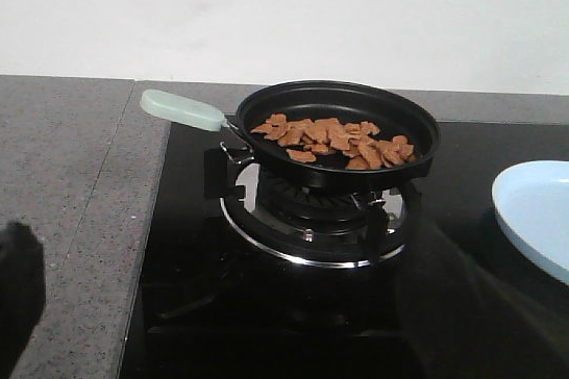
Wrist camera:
One statement says the pale-green handle is right of the image centre; another says it is left. Which should be rejected, the second or the first? The first
If the camera had to face the pale-green handle squarely, which way would it rotate, left or right? Left
